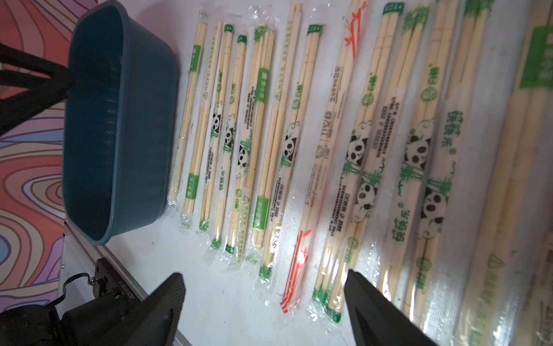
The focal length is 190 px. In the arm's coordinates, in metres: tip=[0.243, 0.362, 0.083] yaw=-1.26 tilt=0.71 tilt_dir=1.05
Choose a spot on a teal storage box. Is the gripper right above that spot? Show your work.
Teal storage box: pixel (121, 99)
Going straight down, the gripper lands at: (312, 246)
Gap right in the picture ≈ -0.171 m
Gap up in the picture ≈ 0.121 m
Picture right, in the arm's axes = (cos(yaw), sin(yaw)) = (cos(-1.26), sin(-1.26)) = (0.306, -0.952)
Picture up, in the arm's axes = (-sin(yaw), cos(yaw)) = (0.952, 0.306)
Move = gap right × picture right + gap up × picture up = -0.171 × (0.306, -0.952) + 0.121 × (0.952, 0.306) = (0.063, 0.200) m
Goal = tip + move = (0.243, 0.362) + (0.063, 0.200) = (0.306, 0.562) m
Distance to move = √(0.063² + 0.200²) = 0.210 m
Lined up (within 0.02 m)? 0.210 ≥ 0.02, so no
